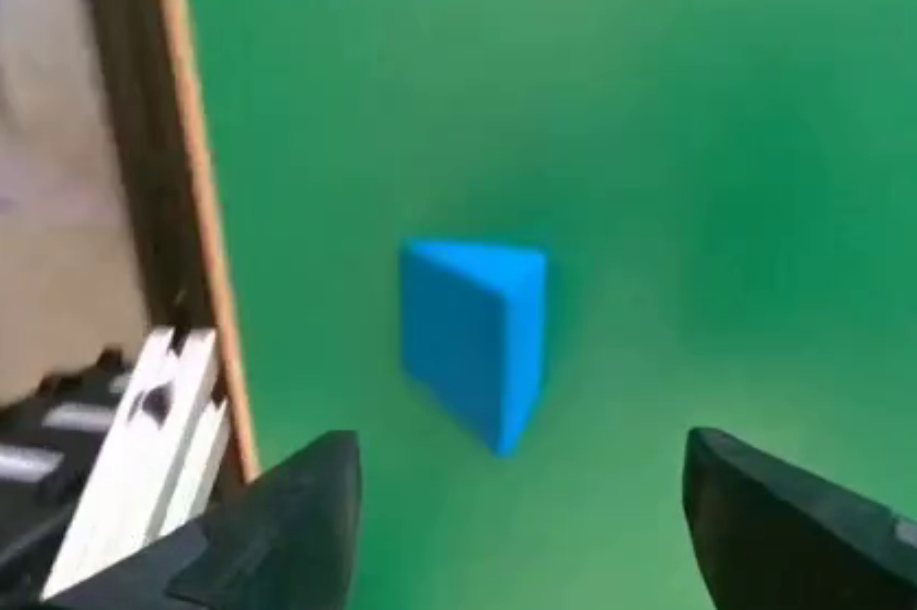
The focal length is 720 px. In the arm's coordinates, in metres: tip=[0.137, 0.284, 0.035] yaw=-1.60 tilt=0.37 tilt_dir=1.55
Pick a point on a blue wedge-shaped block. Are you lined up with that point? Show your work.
Blue wedge-shaped block: pixel (474, 339)
Spot straight below the gripper: (584, 368)
Error right in the picture ≈ -0.016 m
Error up in the picture ≈ 0.010 m
Picture right, in the arm's axes = (cos(yaw), sin(yaw)) = (cos(-1.60), sin(-1.60)) = (-0.029, -1.000)
Picture up, in the arm's axes = (-sin(yaw), cos(yaw)) = (1.000, -0.029)
Move = error right × picture right + error up × picture up = -0.016 × (-0.029, -1.000) + 0.010 × (1.000, -0.029) = (0.010, 0.016) m
New position = tip + move = (0.137, 0.284) + (0.010, 0.016) = (0.147, 0.300) m
Length of the move = √(0.010² + 0.016²) = 0.019 m
Lined up (within 0.02 m)? 0.019 < 0.02, so yes
